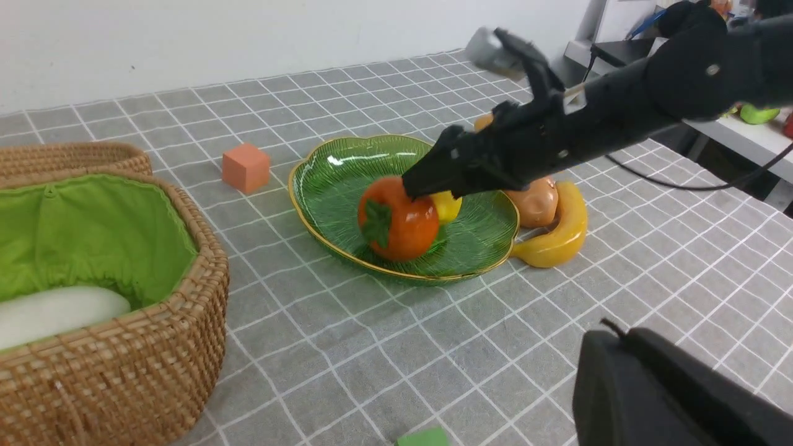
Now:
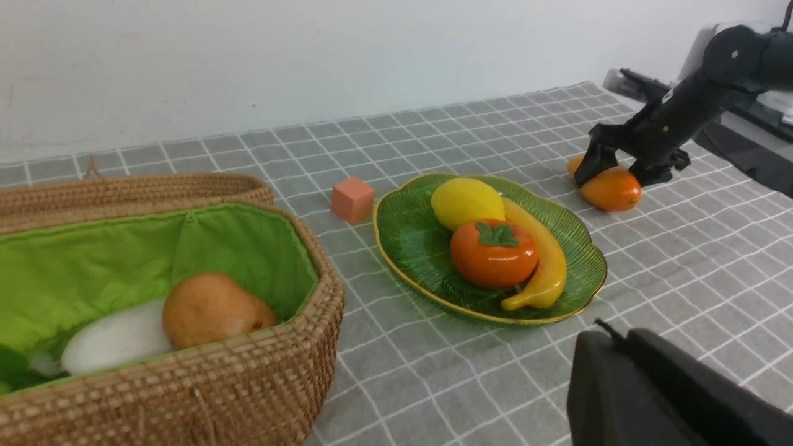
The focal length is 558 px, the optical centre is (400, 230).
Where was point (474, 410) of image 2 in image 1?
[375, 377]
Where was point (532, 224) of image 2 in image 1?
hidden
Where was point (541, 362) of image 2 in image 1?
[442, 323]
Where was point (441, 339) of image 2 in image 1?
[342, 309]
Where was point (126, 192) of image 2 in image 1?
out of view
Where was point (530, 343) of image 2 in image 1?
[431, 305]
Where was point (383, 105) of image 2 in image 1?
[280, 67]
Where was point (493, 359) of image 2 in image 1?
[395, 323]
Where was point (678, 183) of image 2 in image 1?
hidden
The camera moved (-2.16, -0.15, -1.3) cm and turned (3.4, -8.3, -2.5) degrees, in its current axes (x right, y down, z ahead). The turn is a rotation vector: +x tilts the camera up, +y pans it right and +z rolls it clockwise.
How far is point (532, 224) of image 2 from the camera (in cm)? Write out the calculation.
Match in image 1: hidden, so can't triangulate
Depth by eye ≈ 63.2 cm
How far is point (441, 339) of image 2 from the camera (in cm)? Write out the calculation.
Match in image 1: (342, 309)
Lens distortion: small
Without the rotation = (342, 309) rotated by (-3.4, 8.3, 2.5) degrees = (419, 342)
Parallax in x = 419 - 441 = -22 px
Pixels from centre = 419 - 400 = 19 px
Depth = (focal length × move right - pixels from centre × move ahead) / parallax = (558 × (-2.16) - 19 × (-1.3)) / (-22) = (-1205.28 - (-24.7)) / (-22) = -1180.58 / (-22) = 53.7 cm
